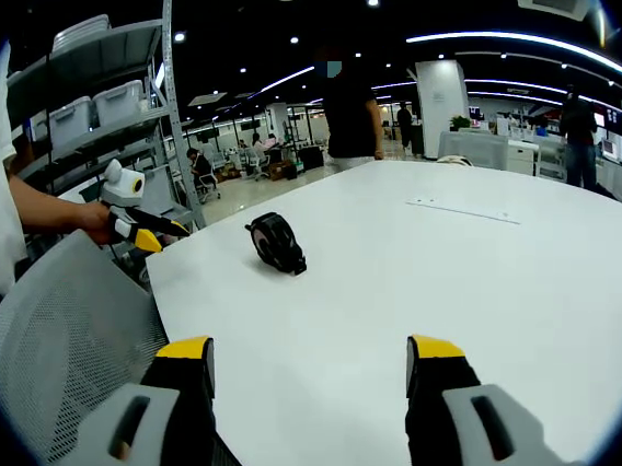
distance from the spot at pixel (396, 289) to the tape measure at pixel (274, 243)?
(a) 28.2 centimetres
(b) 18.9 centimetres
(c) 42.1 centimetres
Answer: (b)
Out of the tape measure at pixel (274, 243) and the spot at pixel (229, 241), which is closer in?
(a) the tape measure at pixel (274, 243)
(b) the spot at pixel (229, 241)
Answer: (a)
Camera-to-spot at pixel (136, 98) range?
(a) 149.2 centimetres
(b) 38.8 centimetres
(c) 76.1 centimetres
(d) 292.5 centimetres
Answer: (c)
